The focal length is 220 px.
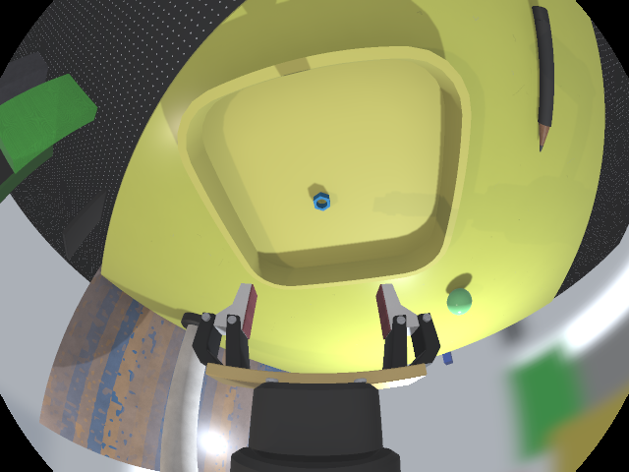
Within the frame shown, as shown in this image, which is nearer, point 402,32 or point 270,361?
point 402,32

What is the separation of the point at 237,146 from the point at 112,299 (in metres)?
0.479

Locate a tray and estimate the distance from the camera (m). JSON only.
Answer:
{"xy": [339, 150], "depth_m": 0.150}

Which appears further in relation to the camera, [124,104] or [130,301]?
[124,104]

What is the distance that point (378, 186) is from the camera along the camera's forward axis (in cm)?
16.8

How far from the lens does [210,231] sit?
0.215 metres

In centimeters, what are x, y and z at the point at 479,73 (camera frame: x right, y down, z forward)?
(12.0, -11.9, 9.5)

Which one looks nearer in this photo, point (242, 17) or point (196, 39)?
point (242, 17)

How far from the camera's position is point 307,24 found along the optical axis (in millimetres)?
91

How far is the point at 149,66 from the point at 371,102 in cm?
123.9

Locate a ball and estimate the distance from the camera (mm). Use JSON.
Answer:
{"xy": [459, 301], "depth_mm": 248}

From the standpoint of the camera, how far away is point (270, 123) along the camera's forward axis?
137 millimetres

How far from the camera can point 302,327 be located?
366mm

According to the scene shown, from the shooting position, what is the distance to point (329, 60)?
0.089 m

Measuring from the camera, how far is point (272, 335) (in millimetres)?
404

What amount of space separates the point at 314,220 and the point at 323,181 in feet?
0.134

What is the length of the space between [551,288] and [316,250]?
1.984ft

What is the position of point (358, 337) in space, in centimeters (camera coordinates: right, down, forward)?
(8.6, 20.1, 39.4)

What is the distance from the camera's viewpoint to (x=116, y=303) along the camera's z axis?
33.1 cm

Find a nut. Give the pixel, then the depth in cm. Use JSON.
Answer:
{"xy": [321, 206], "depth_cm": 18.0}
